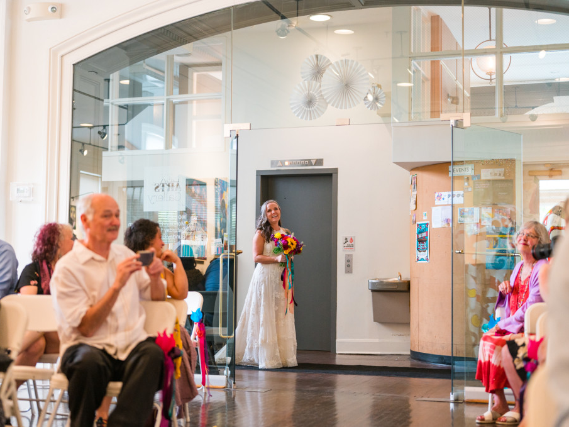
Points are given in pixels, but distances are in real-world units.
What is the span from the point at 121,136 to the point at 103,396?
417 centimetres

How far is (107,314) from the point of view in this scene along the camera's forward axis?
321cm

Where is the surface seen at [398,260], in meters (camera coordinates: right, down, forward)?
(1.48, 0.61, 8.67)

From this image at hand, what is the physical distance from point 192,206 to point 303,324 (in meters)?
3.29

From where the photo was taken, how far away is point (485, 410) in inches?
200

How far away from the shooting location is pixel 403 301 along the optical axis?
8499 millimetres

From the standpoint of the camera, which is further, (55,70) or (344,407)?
(55,70)

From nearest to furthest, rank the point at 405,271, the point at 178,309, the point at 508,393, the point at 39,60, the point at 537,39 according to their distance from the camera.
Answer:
1. the point at 178,309
2. the point at 508,393
3. the point at 537,39
4. the point at 39,60
5. the point at 405,271

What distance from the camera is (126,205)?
21.9 feet

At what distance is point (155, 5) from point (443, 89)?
3144mm

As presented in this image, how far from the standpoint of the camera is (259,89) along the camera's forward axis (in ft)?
20.9

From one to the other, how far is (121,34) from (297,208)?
3371mm

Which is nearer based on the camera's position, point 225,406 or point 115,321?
point 115,321

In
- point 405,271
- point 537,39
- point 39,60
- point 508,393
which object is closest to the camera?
point 508,393

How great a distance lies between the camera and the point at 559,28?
18.9 ft

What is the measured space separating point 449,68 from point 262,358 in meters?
3.46

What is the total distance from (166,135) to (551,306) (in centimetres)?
608

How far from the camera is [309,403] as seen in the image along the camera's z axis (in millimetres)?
5221

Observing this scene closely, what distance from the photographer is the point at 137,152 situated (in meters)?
6.73

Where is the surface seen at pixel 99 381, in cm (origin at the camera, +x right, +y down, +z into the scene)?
(-87, 79, 312)

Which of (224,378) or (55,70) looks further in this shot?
(55,70)

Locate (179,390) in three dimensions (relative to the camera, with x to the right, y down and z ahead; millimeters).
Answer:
(-670, 1131, 4232)

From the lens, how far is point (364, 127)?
8822 mm
